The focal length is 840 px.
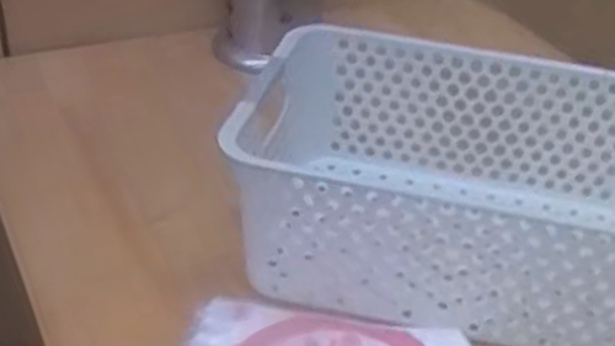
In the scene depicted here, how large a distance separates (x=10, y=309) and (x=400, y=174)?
40.3cm

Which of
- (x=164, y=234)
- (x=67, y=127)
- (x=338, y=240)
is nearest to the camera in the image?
(x=338, y=240)

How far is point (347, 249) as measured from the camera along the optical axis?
0.53 m

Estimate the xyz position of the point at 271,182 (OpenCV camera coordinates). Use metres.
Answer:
(-0.021, 0.006, 0.490)

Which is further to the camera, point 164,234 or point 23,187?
point 23,187

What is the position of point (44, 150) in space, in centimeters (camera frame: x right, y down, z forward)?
(-21.7, -1.8, 71.5)

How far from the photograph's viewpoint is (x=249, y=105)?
53.6cm

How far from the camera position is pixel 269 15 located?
830 mm

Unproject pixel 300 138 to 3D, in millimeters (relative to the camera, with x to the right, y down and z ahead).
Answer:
(-5, -27, 661)

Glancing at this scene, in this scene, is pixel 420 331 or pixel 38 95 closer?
pixel 420 331

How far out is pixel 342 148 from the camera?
684 millimetres

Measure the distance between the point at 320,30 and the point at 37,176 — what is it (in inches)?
10.57

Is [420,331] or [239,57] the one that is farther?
[239,57]

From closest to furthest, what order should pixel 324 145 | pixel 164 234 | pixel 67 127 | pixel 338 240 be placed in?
1. pixel 338 240
2. pixel 164 234
3. pixel 324 145
4. pixel 67 127

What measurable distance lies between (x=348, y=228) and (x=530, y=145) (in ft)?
0.70

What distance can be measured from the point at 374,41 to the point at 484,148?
124 mm

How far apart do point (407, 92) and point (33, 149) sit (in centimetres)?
31.6

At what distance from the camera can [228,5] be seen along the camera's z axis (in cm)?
79.7

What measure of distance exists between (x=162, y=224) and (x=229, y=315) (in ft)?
0.35

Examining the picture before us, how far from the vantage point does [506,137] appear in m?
0.65

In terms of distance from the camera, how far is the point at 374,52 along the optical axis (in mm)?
636

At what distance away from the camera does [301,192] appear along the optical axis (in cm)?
49.1

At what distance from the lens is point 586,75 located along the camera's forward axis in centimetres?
61.2
